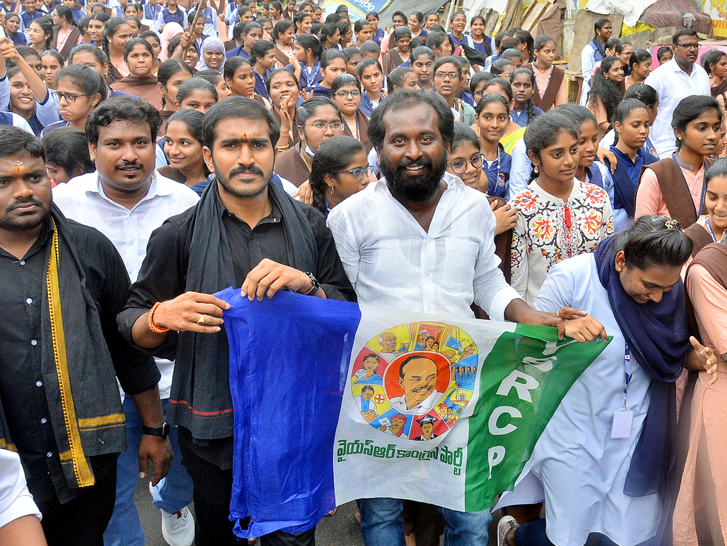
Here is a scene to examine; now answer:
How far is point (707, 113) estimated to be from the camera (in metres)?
4.47

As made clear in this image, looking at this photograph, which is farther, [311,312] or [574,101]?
[574,101]

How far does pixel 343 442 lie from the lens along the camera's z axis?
275 centimetres

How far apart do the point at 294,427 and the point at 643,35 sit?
11.8 m

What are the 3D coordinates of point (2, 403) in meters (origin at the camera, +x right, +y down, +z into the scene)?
(-1.20, 0.43, 2.36)

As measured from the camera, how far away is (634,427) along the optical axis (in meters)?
3.01

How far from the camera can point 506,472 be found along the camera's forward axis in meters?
2.90

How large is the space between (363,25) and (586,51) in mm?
3877

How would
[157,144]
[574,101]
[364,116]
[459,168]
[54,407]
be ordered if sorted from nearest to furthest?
[54,407], [459,168], [157,144], [364,116], [574,101]

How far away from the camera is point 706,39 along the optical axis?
1195 cm

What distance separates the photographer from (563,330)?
9.00 ft

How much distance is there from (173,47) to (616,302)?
7.83 meters

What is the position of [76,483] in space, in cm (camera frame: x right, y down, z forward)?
(-97, 71, 239)

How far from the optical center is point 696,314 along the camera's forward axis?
9.67 feet

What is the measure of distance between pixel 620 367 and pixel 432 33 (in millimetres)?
8883

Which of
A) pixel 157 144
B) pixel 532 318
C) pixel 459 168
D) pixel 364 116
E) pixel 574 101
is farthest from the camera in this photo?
pixel 574 101

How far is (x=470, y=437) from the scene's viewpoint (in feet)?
9.32

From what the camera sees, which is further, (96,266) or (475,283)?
(475,283)

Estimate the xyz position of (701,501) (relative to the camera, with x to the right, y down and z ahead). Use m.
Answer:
(1.43, 0.97, 3.01)

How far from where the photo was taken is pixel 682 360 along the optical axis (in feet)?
9.72

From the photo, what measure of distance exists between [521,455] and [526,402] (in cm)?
23

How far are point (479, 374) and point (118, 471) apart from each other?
1579 millimetres

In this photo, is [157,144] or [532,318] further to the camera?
[157,144]
